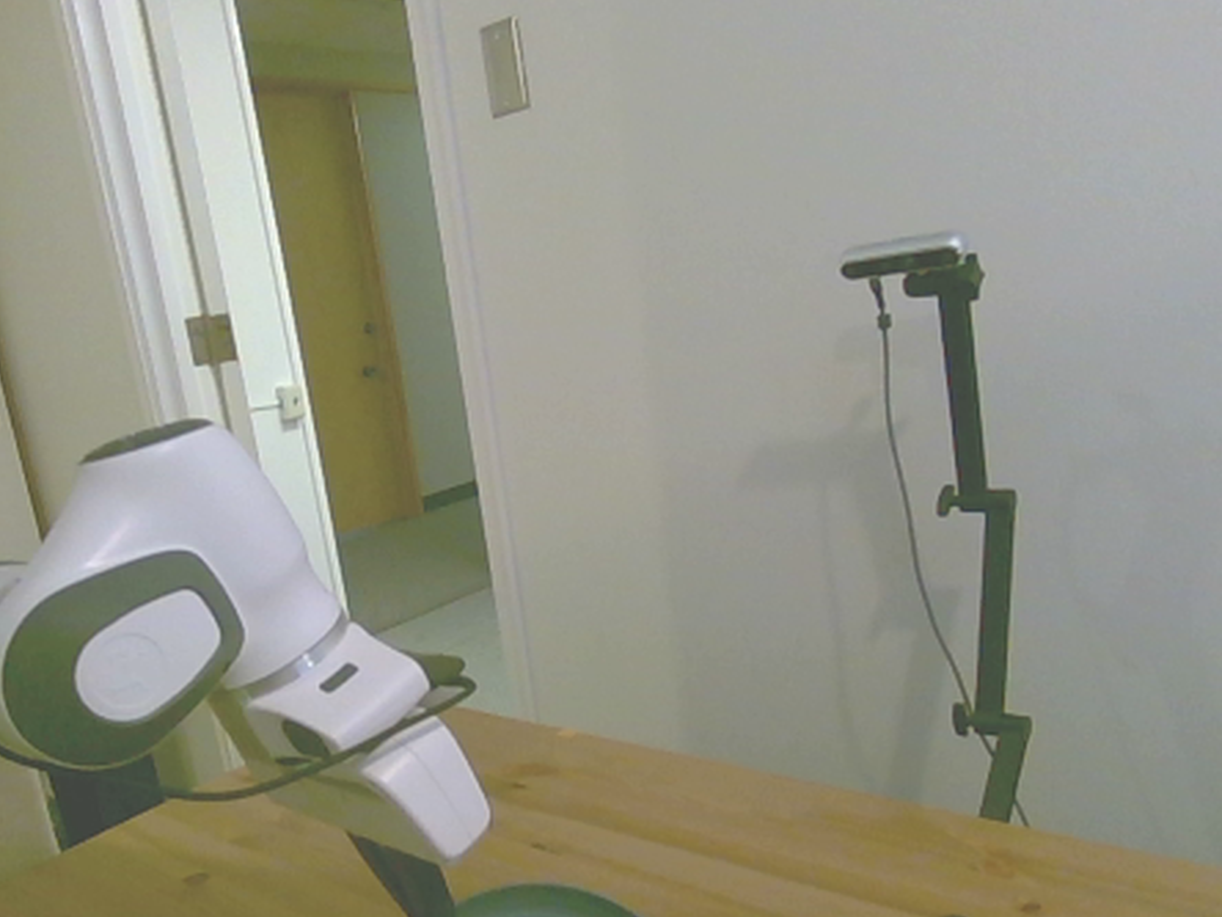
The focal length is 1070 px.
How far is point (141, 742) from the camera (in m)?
0.488
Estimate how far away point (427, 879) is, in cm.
64.4
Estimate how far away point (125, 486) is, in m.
0.501
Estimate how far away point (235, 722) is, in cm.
56.5
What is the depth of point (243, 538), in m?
0.528
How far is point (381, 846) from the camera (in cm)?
62.6
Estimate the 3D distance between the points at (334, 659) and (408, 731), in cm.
5.7
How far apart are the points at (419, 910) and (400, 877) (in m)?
0.028
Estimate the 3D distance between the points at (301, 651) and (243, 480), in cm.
9.2
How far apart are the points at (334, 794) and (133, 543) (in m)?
0.190
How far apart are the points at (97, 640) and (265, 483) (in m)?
0.122
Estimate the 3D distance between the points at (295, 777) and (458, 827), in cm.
13.3
